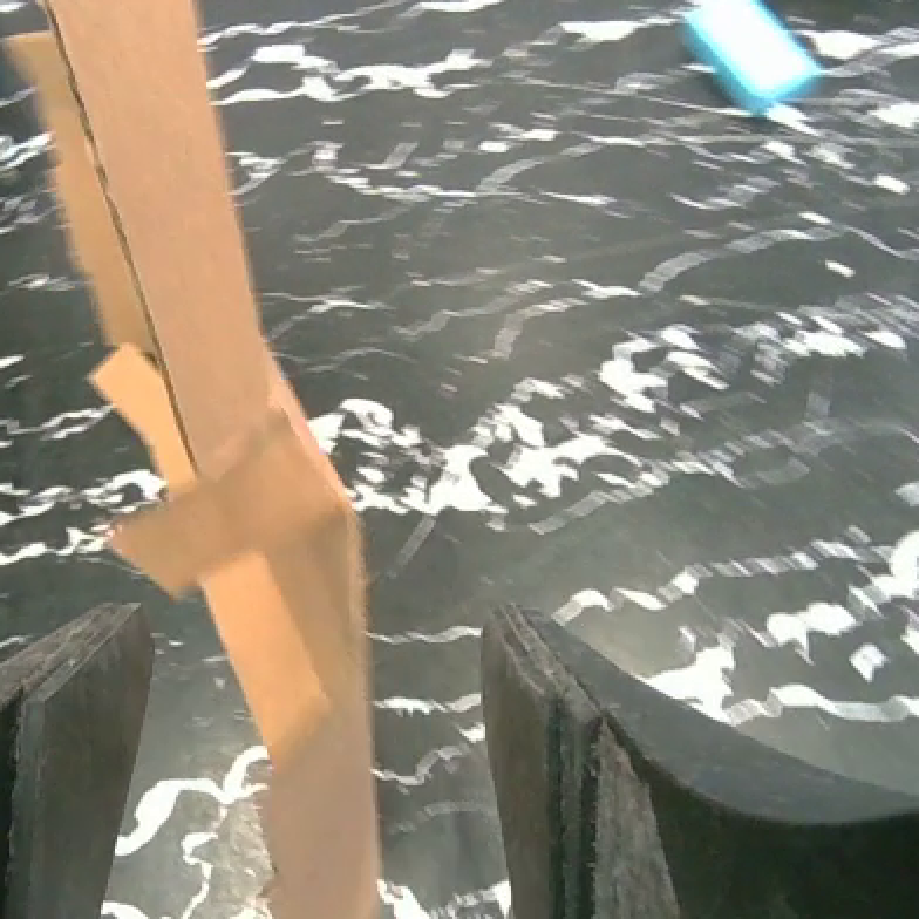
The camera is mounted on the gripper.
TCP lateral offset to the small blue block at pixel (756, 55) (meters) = 0.193 to the right
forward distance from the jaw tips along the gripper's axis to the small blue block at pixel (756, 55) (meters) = 0.337
